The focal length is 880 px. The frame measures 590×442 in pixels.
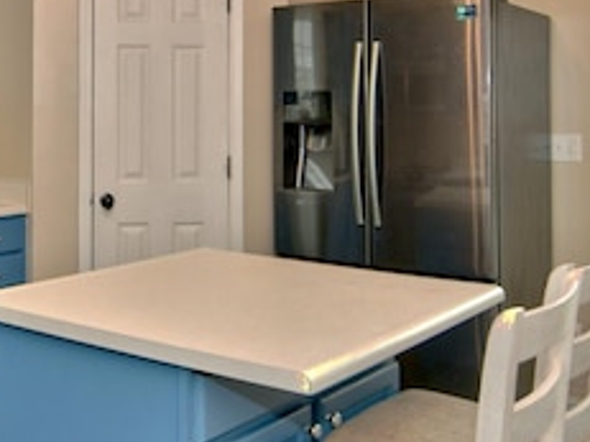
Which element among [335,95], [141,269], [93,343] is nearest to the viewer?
[93,343]

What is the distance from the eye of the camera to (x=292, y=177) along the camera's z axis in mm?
3841

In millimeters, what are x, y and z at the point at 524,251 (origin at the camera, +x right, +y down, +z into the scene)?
(878, 102, 3744)

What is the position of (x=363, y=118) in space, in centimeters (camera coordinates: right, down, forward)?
(26, -41, 356)

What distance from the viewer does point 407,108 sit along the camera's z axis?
11.4 ft

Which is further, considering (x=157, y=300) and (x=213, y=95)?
(x=213, y=95)

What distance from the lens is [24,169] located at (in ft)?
12.2

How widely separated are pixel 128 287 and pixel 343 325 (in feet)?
1.84

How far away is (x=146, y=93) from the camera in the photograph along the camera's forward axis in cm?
378

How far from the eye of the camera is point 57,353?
5.90 ft

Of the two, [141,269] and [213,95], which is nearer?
[141,269]

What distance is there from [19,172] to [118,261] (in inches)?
23.3

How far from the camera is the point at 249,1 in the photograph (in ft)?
12.6

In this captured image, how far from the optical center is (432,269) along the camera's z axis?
3.49 m

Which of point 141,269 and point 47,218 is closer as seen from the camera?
point 141,269

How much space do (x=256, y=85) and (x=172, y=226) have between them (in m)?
0.73

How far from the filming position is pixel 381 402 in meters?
2.24

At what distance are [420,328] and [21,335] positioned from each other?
820mm

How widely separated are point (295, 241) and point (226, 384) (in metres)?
2.12

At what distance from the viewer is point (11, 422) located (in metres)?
1.90

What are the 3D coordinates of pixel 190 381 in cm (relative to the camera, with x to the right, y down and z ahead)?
(-20, 29, 163)

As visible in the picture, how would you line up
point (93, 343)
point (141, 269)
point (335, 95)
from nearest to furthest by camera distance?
point (93, 343)
point (141, 269)
point (335, 95)

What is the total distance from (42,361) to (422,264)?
1961 mm
